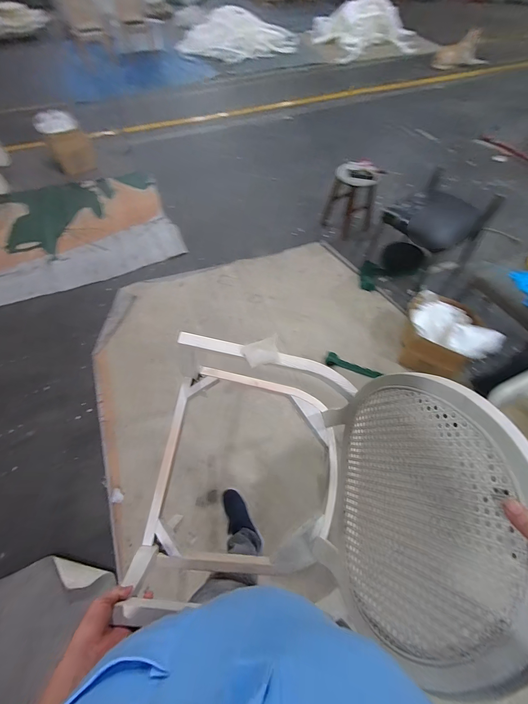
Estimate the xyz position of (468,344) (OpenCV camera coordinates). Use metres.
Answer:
(1.024, -0.039, 1.437)

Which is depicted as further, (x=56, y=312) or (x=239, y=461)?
(x=56, y=312)

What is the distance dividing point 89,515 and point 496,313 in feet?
7.47

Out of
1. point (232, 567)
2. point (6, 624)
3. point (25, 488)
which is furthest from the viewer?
point (25, 488)

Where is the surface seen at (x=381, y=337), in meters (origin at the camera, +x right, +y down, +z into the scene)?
(0.758, -0.091, 1.854)

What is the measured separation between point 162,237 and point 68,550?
2.00 metres

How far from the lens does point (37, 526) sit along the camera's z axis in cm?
131.3

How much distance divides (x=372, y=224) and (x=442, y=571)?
239.8cm

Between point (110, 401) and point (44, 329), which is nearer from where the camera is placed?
point (110, 401)

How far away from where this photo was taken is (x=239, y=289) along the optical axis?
2064 mm

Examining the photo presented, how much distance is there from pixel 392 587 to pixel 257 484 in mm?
1012

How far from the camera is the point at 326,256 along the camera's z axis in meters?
2.17

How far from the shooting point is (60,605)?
3.632 ft

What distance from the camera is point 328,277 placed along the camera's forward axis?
208.2cm

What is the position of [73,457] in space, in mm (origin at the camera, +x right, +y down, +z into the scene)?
(-978, 541, 1477)

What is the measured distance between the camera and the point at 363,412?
0.63 meters

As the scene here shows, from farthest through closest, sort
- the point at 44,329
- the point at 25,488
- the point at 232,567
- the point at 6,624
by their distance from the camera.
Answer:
the point at 44,329
the point at 25,488
the point at 6,624
the point at 232,567

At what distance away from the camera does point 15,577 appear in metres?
1.21

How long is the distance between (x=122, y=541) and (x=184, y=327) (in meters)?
1.18

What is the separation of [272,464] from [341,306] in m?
1.14

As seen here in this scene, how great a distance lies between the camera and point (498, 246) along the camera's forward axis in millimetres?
1701

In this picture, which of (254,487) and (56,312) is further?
(56,312)

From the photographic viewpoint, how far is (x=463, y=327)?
146.0cm
